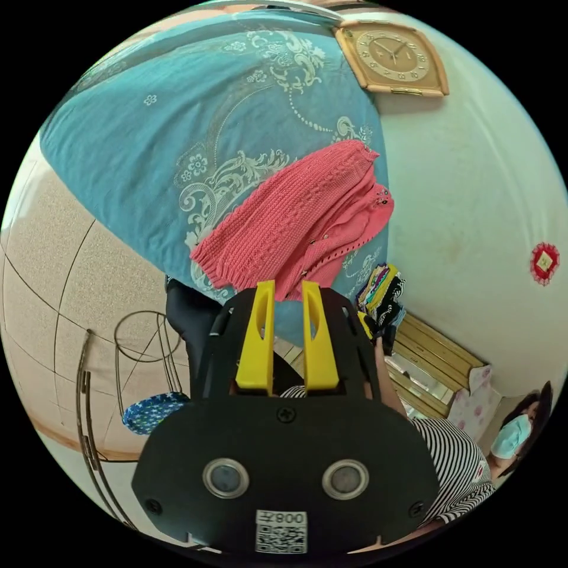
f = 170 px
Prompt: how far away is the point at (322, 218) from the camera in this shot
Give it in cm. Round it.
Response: Approx. 46 cm

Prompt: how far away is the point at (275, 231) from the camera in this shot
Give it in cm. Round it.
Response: Approx. 36 cm

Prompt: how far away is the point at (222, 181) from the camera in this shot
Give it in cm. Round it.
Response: Approx. 28 cm

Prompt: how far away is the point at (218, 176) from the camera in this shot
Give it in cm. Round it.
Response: Approx. 27 cm

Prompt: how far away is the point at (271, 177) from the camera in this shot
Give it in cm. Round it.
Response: Approx. 33 cm

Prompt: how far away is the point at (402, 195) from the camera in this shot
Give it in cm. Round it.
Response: Approx. 68 cm

